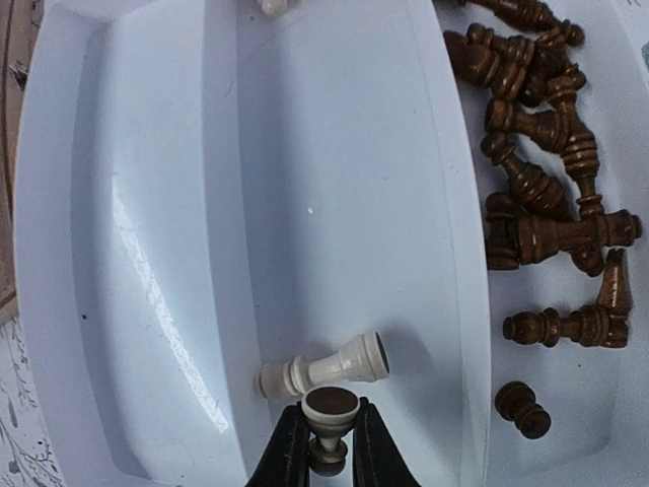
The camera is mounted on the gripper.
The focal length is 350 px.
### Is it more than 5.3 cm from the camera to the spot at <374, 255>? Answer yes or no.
yes

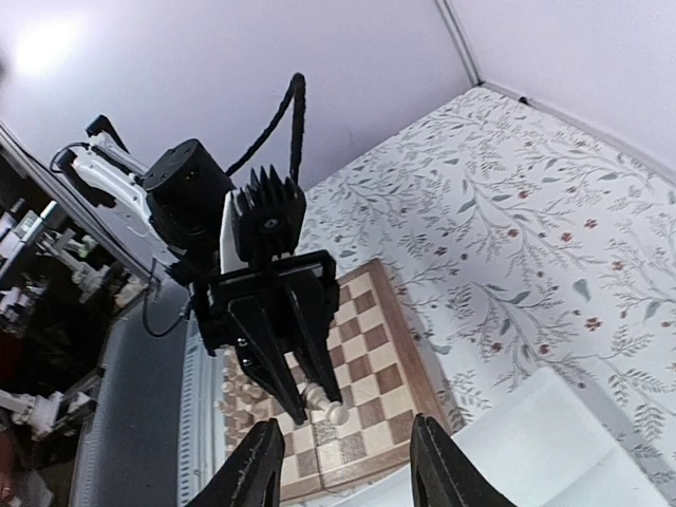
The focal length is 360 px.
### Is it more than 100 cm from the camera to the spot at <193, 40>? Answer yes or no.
no

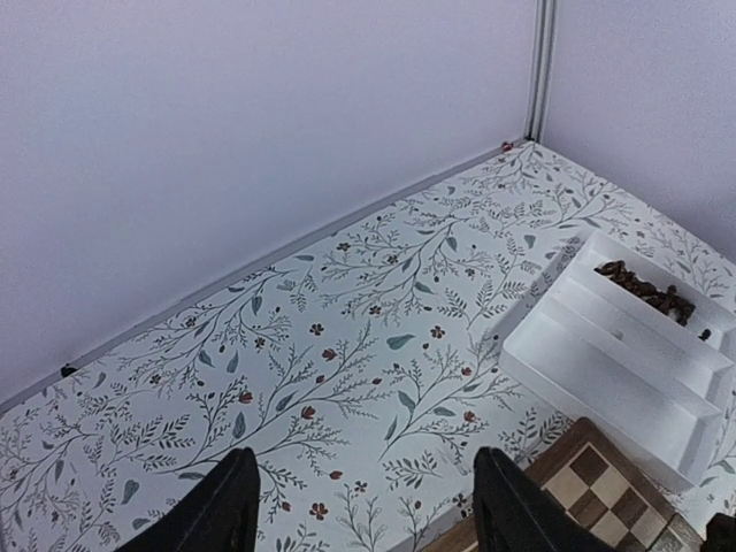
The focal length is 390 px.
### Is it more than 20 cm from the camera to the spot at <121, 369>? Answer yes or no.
yes

